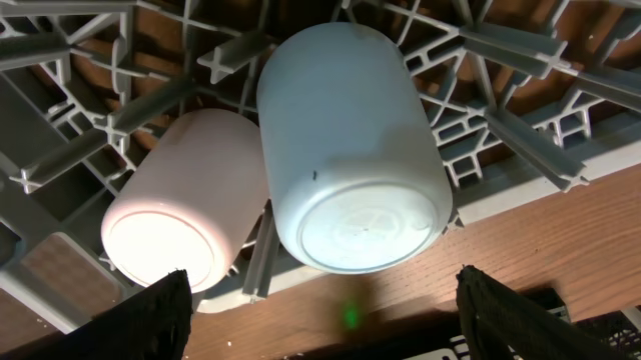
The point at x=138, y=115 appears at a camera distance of 14.2 centimetres.
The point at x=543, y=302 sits 28.7 centimetres from the camera.
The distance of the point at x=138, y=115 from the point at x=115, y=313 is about 9.8 centimetres.
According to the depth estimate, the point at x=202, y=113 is 18.5 centimetres from the camera.
